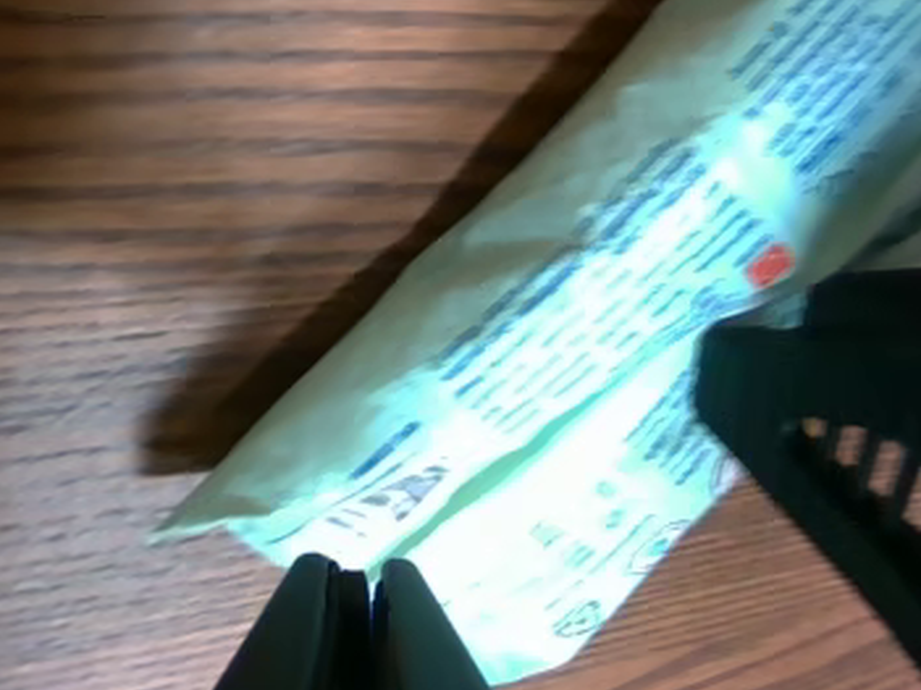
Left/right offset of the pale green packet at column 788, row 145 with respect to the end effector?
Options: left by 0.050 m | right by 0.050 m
right by 0.050 m

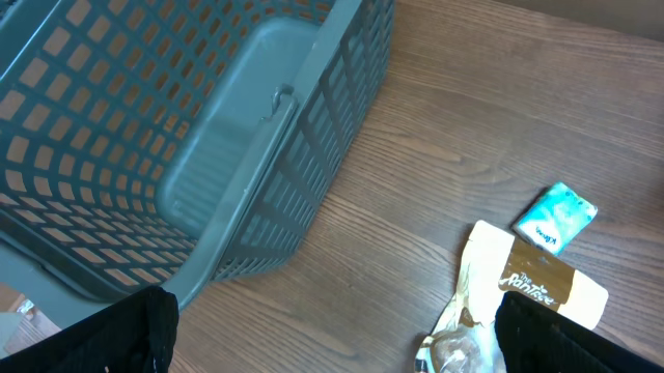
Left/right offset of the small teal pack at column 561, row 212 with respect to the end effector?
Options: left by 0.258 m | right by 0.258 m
right by 0.258 m

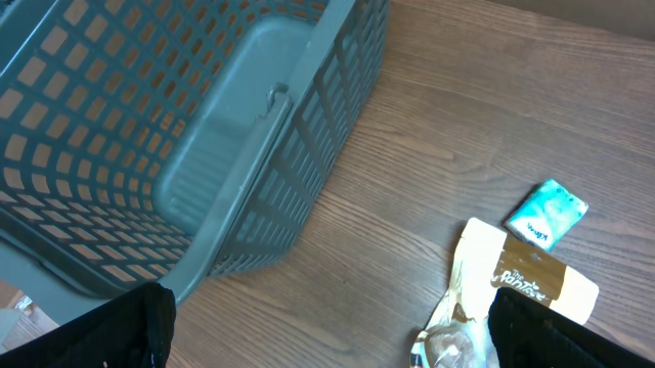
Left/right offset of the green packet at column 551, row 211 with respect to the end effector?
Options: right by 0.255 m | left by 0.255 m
right by 0.255 m

